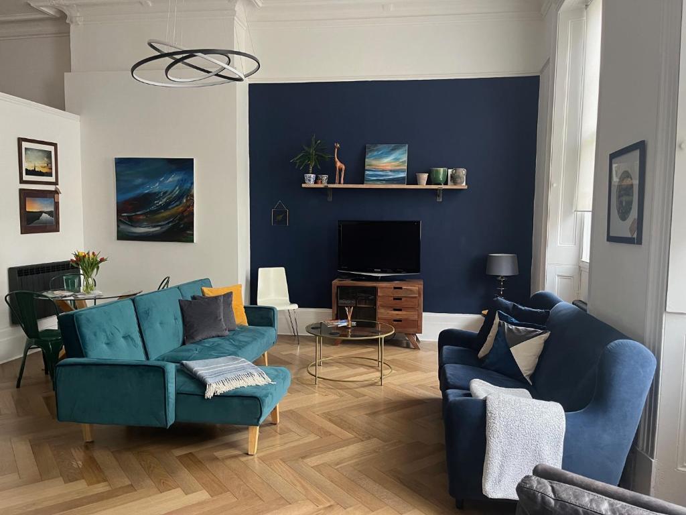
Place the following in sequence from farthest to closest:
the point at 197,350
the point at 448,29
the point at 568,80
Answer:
the point at 448,29
the point at 568,80
the point at 197,350

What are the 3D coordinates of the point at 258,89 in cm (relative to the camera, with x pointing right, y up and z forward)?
(-100, 199, 642)

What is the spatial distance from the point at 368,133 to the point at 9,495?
4868 mm

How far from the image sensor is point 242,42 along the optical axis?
6246 mm

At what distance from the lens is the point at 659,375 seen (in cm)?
260

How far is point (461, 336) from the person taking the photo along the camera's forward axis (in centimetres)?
429

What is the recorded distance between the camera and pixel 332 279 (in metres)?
6.52

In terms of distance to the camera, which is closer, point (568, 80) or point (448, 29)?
point (568, 80)

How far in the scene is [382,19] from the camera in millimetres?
6148

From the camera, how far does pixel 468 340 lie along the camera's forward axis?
4254 millimetres

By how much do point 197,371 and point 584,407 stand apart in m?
2.21

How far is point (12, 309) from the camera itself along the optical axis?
459 cm

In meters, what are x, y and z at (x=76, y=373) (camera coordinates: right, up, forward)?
(-1.58, -0.68, 3.21)

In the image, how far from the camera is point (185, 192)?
6.29m

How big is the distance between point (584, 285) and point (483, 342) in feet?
5.08

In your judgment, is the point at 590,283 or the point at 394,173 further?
the point at 394,173

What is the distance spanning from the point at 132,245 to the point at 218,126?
5.78 feet

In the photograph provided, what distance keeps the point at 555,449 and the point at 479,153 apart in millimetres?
4263

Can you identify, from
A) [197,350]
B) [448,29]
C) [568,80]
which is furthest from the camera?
[448,29]

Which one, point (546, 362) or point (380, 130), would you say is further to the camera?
point (380, 130)

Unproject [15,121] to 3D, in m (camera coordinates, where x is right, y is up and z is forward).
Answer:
(-3.29, 1.37, 5.45)

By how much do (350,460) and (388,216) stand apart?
359cm

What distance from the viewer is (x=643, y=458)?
271cm
